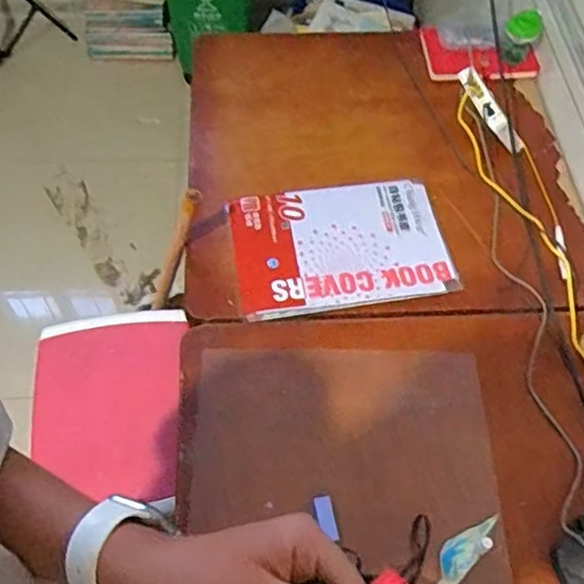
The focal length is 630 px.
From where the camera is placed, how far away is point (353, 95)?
123.4 cm

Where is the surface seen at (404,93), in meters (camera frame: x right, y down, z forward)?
(0.218, -0.385, 1.236)

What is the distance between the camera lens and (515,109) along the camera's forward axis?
4.196ft

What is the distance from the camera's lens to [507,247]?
1041 mm

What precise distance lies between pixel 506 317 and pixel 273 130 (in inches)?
21.01

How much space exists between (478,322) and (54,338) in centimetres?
66.7

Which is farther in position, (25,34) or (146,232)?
(25,34)

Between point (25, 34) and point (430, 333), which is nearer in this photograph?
point (430, 333)

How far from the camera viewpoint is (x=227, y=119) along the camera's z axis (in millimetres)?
1162

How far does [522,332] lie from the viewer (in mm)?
951

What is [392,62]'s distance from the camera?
126.1 cm

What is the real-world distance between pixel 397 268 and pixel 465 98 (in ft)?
1.086

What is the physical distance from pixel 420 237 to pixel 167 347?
454 mm

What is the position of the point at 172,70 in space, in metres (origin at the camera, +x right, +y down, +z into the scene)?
(-0.433, -0.806, 2.302)

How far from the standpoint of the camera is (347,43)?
4.246ft

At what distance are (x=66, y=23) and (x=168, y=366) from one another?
167.8 centimetres

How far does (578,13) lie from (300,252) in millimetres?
691

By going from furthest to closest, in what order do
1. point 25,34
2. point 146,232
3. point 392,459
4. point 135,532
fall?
point 25,34 → point 146,232 → point 392,459 → point 135,532

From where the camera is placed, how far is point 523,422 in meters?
0.883

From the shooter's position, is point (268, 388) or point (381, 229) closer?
point (268, 388)

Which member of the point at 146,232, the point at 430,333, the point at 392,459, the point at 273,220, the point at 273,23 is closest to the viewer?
the point at 392,459

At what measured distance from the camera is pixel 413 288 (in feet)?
3.255

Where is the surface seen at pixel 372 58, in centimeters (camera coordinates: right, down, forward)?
(16.0, -46.4, 126.5)
